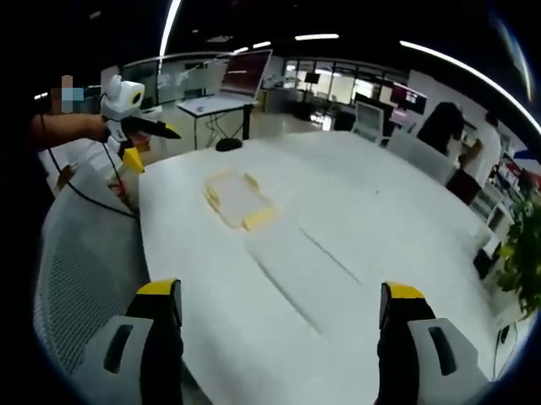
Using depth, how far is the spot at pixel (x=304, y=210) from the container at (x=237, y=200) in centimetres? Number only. 14.6
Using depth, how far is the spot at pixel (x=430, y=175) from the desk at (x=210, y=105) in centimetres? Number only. 119.5
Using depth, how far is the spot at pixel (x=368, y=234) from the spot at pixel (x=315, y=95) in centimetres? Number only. 545.1
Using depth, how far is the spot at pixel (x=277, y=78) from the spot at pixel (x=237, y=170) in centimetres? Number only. 574.4
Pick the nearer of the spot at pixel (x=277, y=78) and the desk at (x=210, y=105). desk at (x=210, y=105)
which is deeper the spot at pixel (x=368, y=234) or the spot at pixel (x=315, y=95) spot at pixel (x=315, y=95)
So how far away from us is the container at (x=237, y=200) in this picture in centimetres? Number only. 38.5
